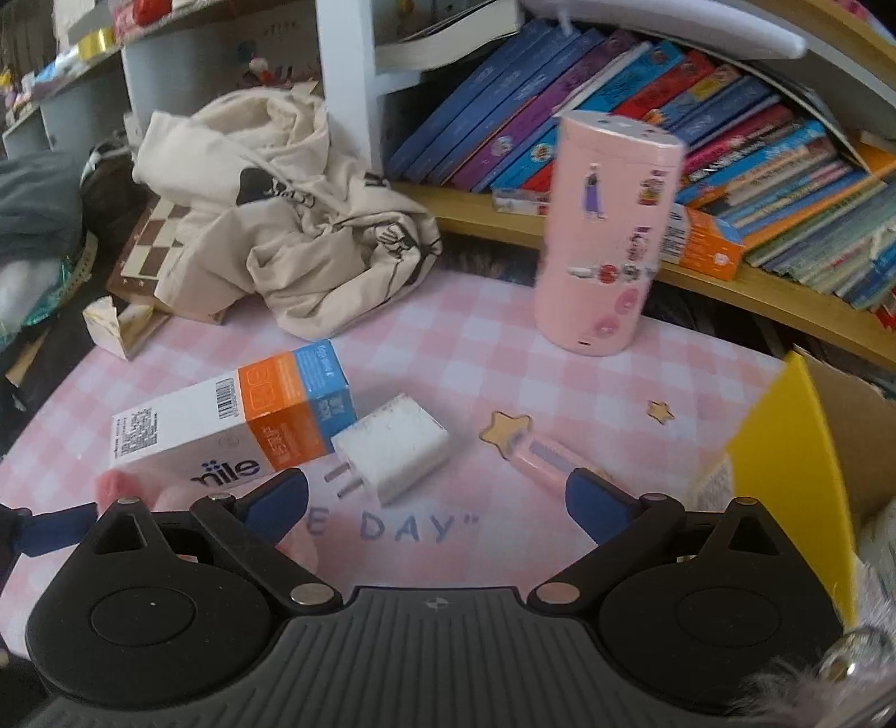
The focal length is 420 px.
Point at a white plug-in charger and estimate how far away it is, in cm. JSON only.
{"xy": [393, 446], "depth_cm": 21.8}
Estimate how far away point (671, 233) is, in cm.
30.3
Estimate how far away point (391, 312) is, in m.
0.33
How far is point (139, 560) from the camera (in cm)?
5.3
